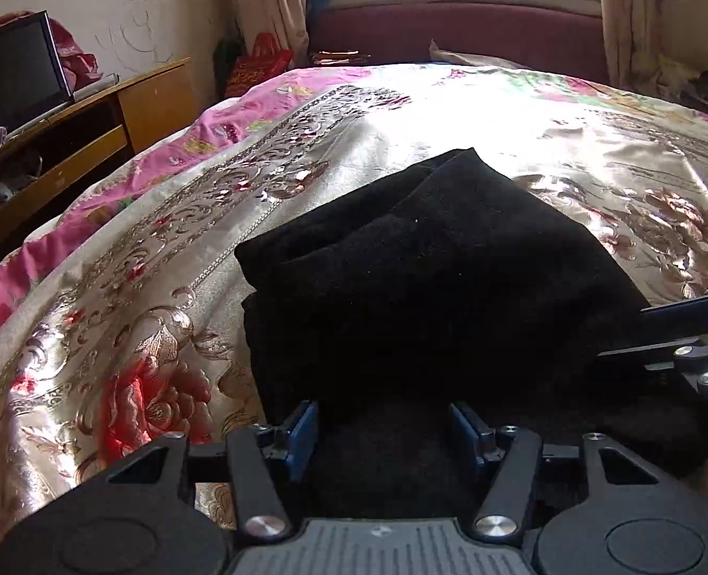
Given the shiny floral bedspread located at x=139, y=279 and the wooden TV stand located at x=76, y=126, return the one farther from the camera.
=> The wooden TV stand
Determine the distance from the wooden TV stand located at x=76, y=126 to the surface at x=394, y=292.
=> About 1154mm
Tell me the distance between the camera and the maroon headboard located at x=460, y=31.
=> About 1656mm
